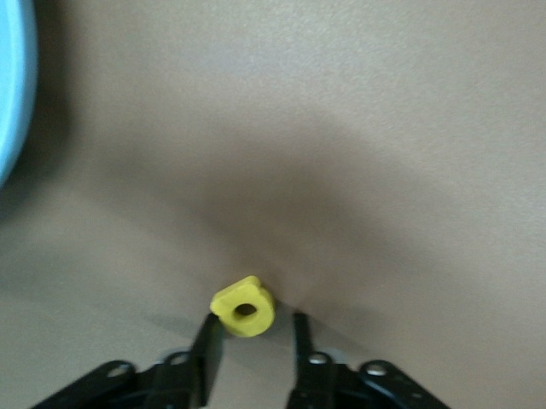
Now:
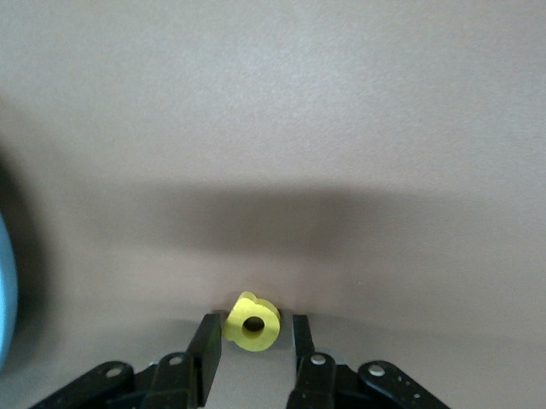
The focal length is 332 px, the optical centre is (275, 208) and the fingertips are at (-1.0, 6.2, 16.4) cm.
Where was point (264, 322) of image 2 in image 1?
[257, 308]
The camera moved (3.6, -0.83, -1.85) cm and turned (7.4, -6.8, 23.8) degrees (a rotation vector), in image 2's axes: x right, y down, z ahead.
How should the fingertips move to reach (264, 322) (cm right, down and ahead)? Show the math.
In image 1: (257, 308)
Lens distortion: small
With the camera's turn undone = (257, 308) rotated by (-7.4, 6.8, -23.8) degrees = (349, 347)
Shift in x = 349 - 264 = 85 px
Pixels from centre = 349 - 275 = 74 px
Depth = (focal length × move right - pixels from centre × move ahead) / shift = (332 × 3.6 - 74 × (-1.85)) / 85 = (1195.2 - (-136.9)) / 85 = 1332.1 / 85 = 15.7 cm
Right of the camera = (x - centre x) × depth / focal length = (264 - 275) × 15.7 / 332 = -0.5 cm
Down from the camera = (y - centre y) × depth / focal length = (322 - 208) × 15.7 / 332 = 5.4 cm
From the fingertips = (right, down, depth) - fingertips = (-0.5, 5.4, 15.7) - (-1.0, 6.2, 16.4) = (0.5, -0.8, -0.7) cm
Between the fingers? yes
